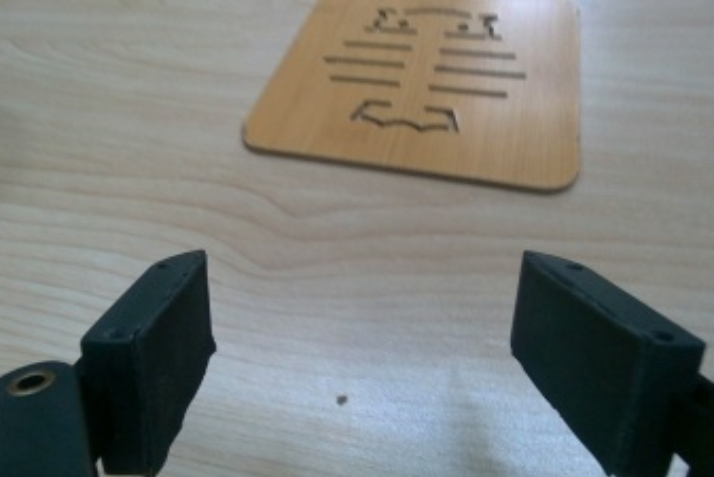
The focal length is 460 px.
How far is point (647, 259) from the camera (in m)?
0.152
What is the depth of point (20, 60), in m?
0.276
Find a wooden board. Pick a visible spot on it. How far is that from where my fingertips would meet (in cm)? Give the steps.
Where the fingertips would meet: pixel (357, 280), depth ≈ 11.2 cm
Wooden board: pixel (416, 87), depth ≈ 21.2 cm
Ahead = object depth - fingertip depth = 21.2 - 11.2 = 10.0 cm
Right of the fingertips ≈ 3.5 cm
Down from the fingertips ≈ -8.3 cm
Straight-line distance = sqrt(ahead^2 + right^2 + down^2) = sqrt(10.0^2 + 3.5^2 + (-8.3)^2) = 13.5 cm
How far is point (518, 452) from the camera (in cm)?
12.3
